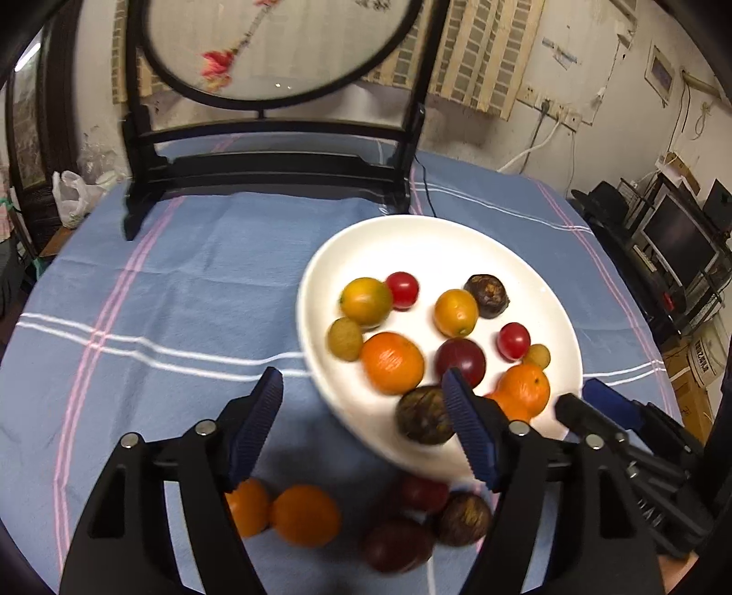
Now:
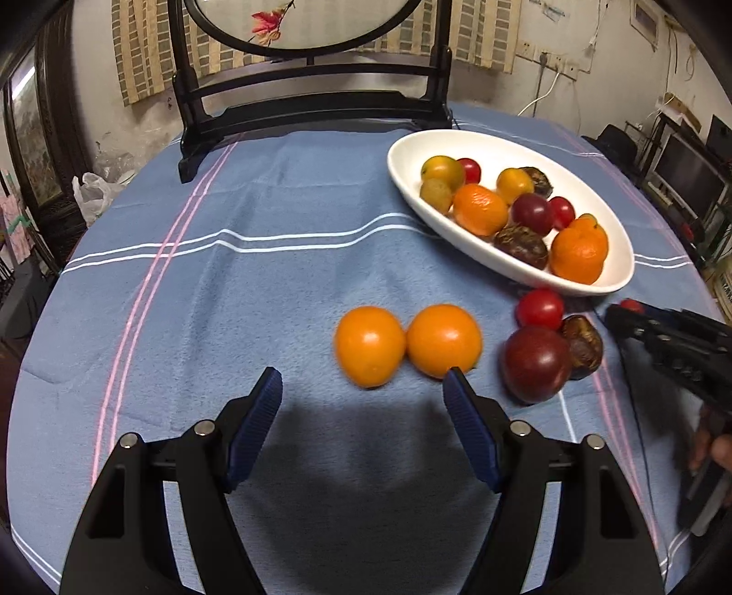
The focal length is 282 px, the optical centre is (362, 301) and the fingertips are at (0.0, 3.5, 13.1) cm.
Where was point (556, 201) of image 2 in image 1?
[508, 329]
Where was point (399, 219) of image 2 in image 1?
[301, 362]
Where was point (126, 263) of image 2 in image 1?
[65, 342]
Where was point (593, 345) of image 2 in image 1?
[475, 527]
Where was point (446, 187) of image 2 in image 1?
[356, 334]
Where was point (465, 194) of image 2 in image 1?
[373, 352]
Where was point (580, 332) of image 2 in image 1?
[464, 516]
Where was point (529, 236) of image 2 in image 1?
[437, 408]
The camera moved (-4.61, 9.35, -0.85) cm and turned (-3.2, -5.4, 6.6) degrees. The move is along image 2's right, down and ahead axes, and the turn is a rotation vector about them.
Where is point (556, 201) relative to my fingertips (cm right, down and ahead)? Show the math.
In image 1: (508, 329)
Lens distortion: too large to triangulate
Depth: about 20.3 cm
Right of the camera: about 18.0 cm
Down from the camera: about -9.3 cm
From the fingertips = (right, down, depth) - fingertips = (18.0, -9.3, 20.3) - (0.0, 3.5, 13.1) = (18.0, -12.8, 7.2) cm
Between the fingers? no
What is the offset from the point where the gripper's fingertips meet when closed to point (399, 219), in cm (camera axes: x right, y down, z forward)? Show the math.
In image 1: (301, 362)
Lens distortion: small
Corrected for the turn = (301, 362) rotated by (3.2, 5.4, -6.6) degrees = (335, 350)
Shift in y = 350 - 219 = 131 px
Pixels from centre = 350 - 301 = 49 px
Depth = (focal length * move down - pixels from centre * move ahead) / shift = (282 * 9.35 - 49 * (-0.85)) / 131 = (2636.7 - (-41.65)) / 131 = 2678.35 / 131 = 20.4 cm
Right of the camera: about 2.8 cm
Down from the camera: about -6.1 cm
From the fingertips = (right, down, depth) - fingertips = (2.8, -6.1, 20.4) - (0.0, 3.5, 13.1) = (2.8, -9.6, 7.3) cm
Between the fingers? no
